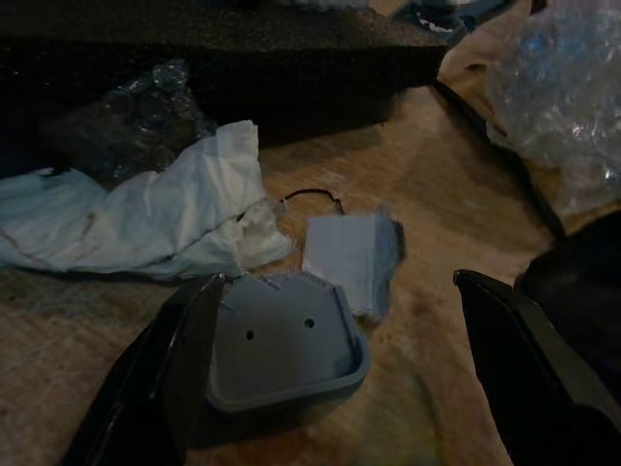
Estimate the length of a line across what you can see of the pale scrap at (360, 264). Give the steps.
True span ≈ 3.2 cm
Edges: (303, 258), (396, 268)
Apparent span = √((396 − 303)² + (268 − 258)²) = 94 px
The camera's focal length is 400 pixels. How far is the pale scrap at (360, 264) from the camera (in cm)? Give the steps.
Distance from the camera = focal length × true span ÷ apparent span = 400 × 3.2 ÷ 94 = 13.6 cm
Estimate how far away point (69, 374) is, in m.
0.106
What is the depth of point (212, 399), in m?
0.093
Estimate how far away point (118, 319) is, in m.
0.119
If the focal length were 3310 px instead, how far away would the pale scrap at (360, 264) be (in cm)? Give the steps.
Distance from the camera = focal length × true span ÷ apparent span = 3310 × 3.2 ÷ 94 = 112.7 cm
